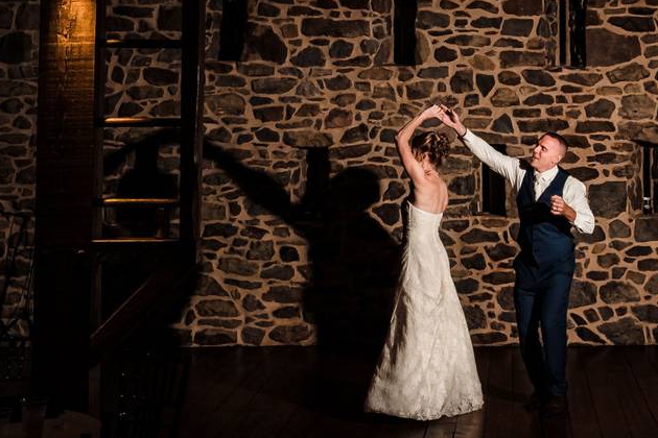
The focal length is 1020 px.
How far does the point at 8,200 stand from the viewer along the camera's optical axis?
8.58 metres

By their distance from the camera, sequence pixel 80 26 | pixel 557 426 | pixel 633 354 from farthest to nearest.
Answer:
pixel 633 354, pixel 557 426, pixel 80 26

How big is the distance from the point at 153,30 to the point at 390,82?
1.99 metres

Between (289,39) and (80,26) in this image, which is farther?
(289,39)

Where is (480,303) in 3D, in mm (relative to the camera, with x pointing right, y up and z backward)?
(1236, -692, -8264)

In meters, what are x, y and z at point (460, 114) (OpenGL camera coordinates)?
(1.07, 0.86, -8.29)

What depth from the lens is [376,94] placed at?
8.28 m

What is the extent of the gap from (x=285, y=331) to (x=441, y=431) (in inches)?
113

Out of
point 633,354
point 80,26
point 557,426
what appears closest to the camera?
point 80,26

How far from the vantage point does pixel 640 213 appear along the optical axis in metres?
8.20

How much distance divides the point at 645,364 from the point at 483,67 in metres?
2.67

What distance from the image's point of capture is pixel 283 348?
830 cm

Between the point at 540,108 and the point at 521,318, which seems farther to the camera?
the point at 540,108

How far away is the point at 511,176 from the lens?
251 inches

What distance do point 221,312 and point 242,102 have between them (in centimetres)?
172

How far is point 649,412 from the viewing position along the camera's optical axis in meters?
6.13

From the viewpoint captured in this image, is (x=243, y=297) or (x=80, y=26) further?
(x=243, y=297)

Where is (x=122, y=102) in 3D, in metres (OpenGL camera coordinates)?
(-1.68, 0.95, -8.41)

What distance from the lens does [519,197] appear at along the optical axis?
6153 mm

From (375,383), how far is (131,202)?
6.68ft

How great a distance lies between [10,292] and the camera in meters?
8.61

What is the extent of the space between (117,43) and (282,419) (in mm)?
2669

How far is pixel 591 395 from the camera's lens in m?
6.52
